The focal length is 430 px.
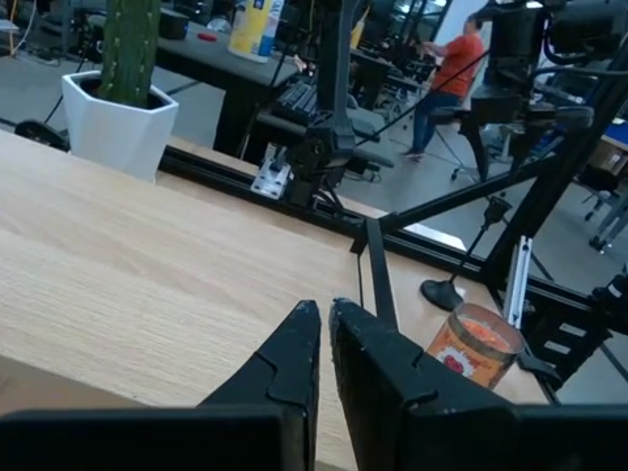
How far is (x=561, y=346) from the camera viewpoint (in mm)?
788

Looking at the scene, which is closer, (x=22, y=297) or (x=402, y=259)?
(x=22, y=297)

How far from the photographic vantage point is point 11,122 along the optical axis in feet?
8.31

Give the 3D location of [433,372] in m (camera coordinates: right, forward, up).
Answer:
(0.019, 0.068, -0.022)

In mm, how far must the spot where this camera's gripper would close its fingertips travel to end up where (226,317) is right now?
130

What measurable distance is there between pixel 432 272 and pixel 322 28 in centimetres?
43.2

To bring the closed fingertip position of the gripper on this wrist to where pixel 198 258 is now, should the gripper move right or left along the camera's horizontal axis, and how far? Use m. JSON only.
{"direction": "left", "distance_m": 0.076}

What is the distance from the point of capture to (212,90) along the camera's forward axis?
3.01 metres

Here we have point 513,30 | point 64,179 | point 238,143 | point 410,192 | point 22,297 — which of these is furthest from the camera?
point 410,192

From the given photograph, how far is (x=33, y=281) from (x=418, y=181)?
4064mm

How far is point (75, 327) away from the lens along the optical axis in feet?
0.60

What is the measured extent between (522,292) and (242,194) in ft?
1.56

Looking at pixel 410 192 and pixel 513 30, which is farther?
pixel 410 192

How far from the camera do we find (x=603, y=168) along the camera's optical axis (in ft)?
16.02

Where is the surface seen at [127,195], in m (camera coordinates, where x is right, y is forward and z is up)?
(-0.137, 0.300, 0.029)

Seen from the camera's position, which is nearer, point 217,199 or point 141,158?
point 141,158

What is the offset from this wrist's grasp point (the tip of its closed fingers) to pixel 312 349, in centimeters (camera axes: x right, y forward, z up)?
(-0.2, -3.3, -0.1)

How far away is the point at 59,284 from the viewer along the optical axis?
20.3 centimetres

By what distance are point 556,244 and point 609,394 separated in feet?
6.86

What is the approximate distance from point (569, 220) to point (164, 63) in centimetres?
505.1

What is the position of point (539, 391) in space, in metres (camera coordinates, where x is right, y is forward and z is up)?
(0.278, 0.540, -0.194)

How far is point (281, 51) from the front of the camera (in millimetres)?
1163

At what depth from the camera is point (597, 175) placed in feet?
16.10

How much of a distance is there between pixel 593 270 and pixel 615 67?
3.76m

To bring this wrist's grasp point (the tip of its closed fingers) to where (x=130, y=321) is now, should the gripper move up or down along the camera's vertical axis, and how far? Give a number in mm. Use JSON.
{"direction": "down", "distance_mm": 22}

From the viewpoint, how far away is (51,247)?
0.733 ft

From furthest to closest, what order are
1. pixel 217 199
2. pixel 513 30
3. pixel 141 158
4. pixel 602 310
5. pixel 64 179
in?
pixel 602 310, pixel 217 199, pixel 141 158, pixel 513 30, pixel 64 179
